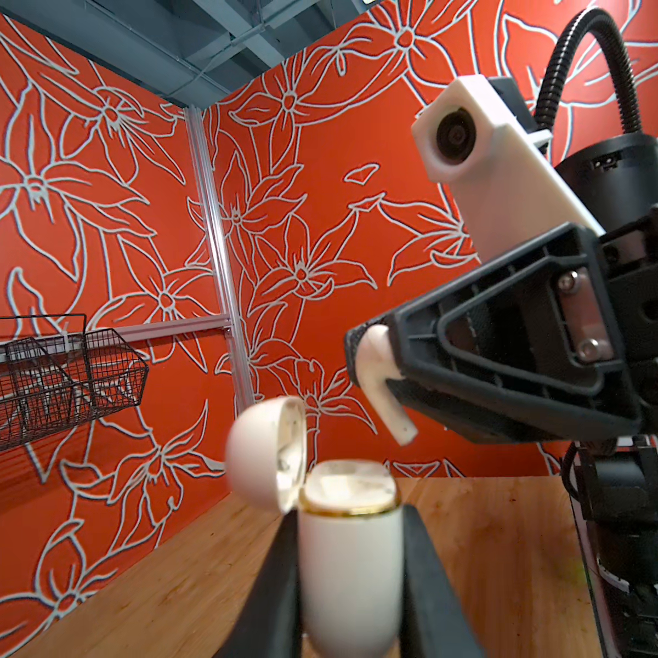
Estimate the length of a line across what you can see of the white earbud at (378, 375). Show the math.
Real span ~ 3.1 cm
Opposite edges: (365, 333), (401, 445)
Span in pixels = sqrt((401 - 365)**2 + (445 - 333)**2) = 118 px
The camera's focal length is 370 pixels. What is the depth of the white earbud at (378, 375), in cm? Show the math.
Distance from the camera = focal length * real span / span in pixels = 370 * 3.1 / 118 = 9.7 cm
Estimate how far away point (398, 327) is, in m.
0.093
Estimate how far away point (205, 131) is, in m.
1.014
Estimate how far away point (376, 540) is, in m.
0.069
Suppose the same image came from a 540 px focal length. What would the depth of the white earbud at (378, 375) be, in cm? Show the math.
Distance from the camera = focal length * real span / span in pixels = 540 * 3.1 / 118 = 14.2 cm
